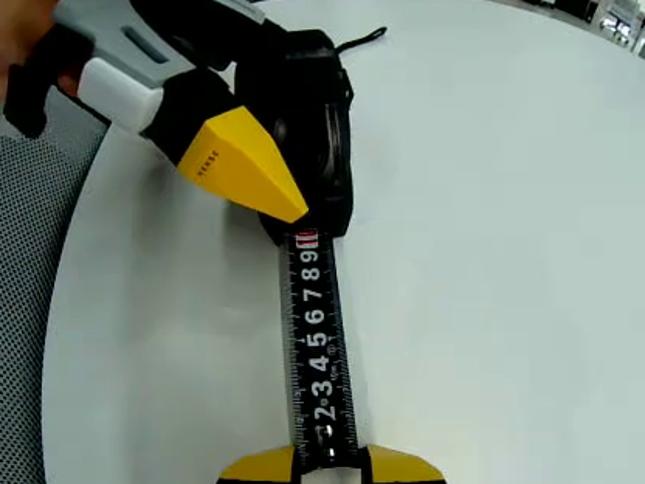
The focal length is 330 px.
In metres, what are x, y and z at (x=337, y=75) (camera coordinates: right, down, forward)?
(0.005, -0.066, 0.118)

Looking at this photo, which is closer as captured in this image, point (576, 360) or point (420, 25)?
point (576, 360)

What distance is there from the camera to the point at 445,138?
201 millimetres

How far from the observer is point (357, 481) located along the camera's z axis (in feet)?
0.350

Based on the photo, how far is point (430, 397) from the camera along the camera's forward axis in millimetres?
122

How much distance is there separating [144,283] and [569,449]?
239 millimetres

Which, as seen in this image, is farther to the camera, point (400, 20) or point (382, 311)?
point (400, 20)

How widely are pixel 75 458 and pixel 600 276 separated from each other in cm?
32.3

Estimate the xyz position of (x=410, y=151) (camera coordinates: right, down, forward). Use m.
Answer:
(0.054, -0.058, 0.195)

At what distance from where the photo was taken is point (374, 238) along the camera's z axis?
164 mm

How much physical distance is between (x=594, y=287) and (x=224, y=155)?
19.9cm

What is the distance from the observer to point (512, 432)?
0.109m

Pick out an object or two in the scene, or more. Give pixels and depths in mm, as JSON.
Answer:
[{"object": "blade", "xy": [317, 354], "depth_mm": 123}, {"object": "case", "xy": [313, 95], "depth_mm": 116}]

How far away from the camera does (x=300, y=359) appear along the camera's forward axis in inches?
4.80

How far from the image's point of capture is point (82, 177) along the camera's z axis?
0.775 feet

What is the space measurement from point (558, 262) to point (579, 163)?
104 millimetres

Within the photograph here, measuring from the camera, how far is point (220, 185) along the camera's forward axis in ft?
0.378

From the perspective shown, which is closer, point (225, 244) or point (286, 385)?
point (286, 385)
